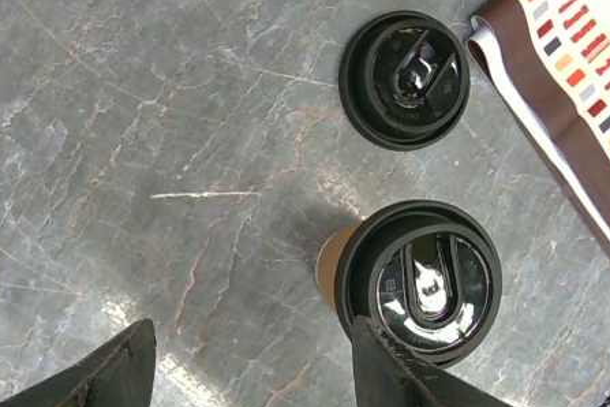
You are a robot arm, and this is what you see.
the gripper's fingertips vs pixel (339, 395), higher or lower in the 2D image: higher
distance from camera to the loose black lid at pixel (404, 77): 0.338 meters
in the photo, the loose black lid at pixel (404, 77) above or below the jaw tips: above
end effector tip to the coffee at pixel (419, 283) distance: 0.137 meters
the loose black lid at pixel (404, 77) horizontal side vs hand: right
